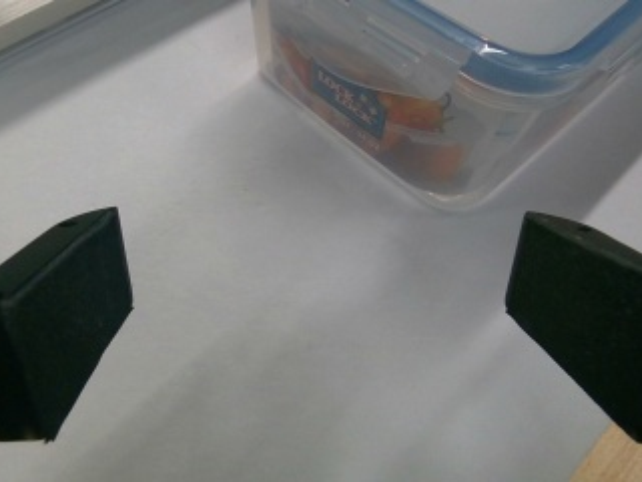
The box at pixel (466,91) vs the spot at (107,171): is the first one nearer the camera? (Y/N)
Y
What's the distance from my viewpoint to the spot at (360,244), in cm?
15.1
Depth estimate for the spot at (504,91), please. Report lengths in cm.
10.6
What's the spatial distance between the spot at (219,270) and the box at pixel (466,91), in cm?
9.0
